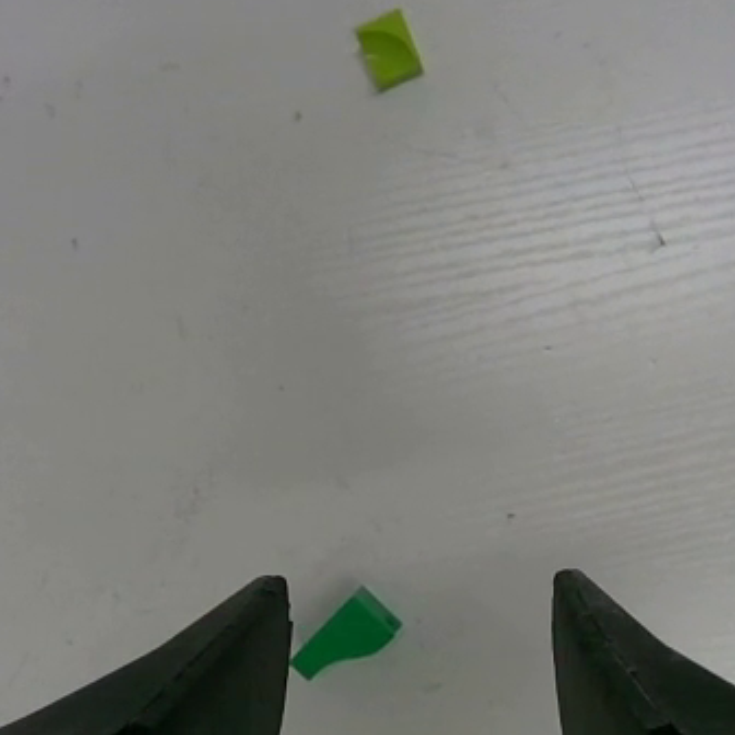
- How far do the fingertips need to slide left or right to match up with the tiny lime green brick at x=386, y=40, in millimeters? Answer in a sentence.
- I need to move sideways to line up with the tiny lime green brick at x=386, y=40, and the move is 14 millimeters left.
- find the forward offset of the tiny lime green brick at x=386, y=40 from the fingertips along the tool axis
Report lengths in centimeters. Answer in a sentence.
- Looking down the gripper's axis, the fingertips are behind the tiny lime green brick at x=386, y=40 by 19.4 centimeters.
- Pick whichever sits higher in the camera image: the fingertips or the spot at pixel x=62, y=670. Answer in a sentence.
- The fingertips are higher in the camera image.
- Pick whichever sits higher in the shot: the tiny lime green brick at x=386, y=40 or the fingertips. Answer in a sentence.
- In the shot, the tiny lime green brick at x=386, y=40 appears higher than the fingertips.
